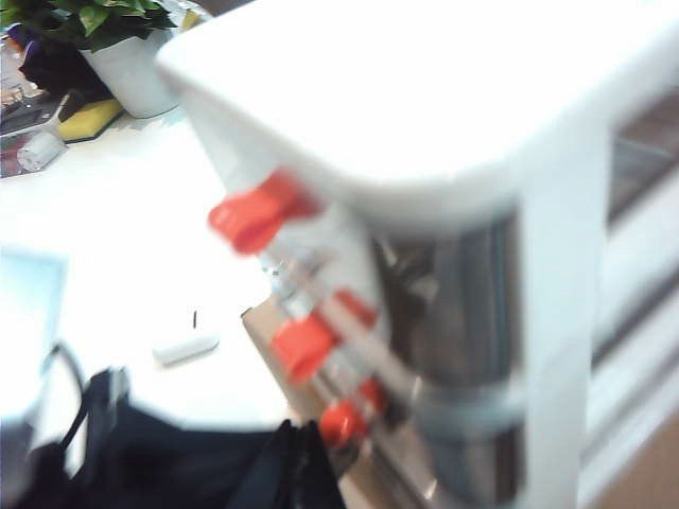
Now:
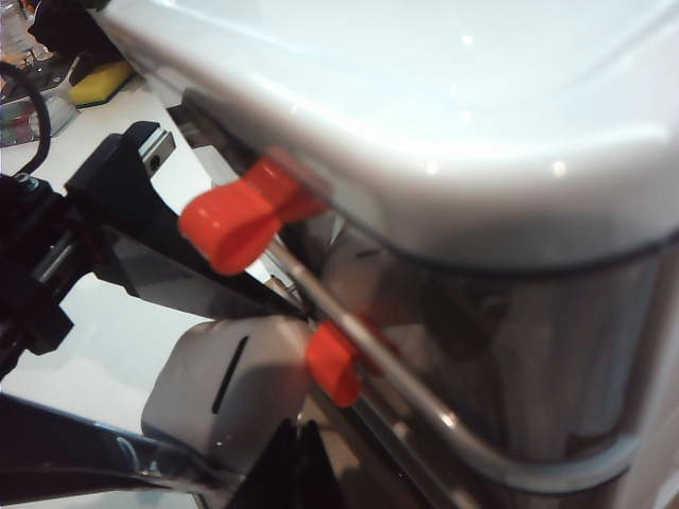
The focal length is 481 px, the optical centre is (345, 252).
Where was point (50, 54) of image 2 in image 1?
[39, 91]
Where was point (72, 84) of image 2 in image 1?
[61, 120]
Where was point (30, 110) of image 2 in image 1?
[18, 145]
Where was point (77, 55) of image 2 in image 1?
[67, 93]
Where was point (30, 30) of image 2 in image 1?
[21, 68]
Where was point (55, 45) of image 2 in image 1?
[45, 82]
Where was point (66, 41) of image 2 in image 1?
[56, 80]
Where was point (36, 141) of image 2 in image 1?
[24, 174]
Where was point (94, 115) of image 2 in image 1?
[84, 150]
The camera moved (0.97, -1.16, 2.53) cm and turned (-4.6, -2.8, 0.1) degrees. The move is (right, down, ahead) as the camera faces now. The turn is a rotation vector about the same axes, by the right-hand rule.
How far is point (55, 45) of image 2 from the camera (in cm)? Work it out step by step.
Same point in image 1: (45, 82)
Lens distortion: small
Without the rotation = (45, 82) rotated by (4.6, 2.8, -0.1) degrees = (68, 43)
Shift in x = 68 - 55 = 13 px
Pixels from centre = 68 - 345 = -277 px
Depth = (focal length * move right - pixels from centre * move ahead) / shift = (481 * 0.97 - (-277) * 2.53) / 13 = (466.57 - (-700.81)) / 13 = 1167.38 / 13 = 89.8 cm
